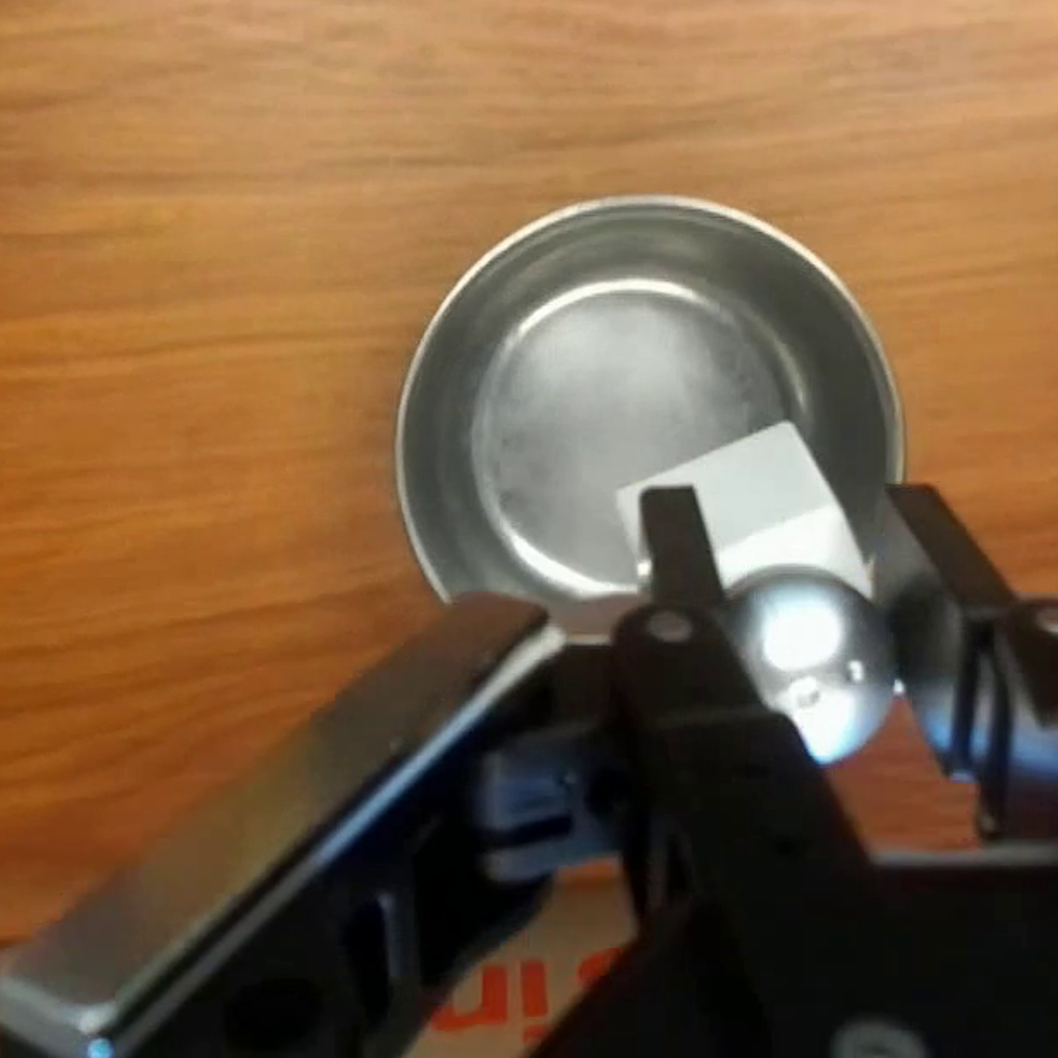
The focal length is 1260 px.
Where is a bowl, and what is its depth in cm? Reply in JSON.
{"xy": [598, 380], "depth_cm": 33.3}
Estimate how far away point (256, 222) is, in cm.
33.5
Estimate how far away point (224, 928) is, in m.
0.086
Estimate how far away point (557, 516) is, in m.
0.339
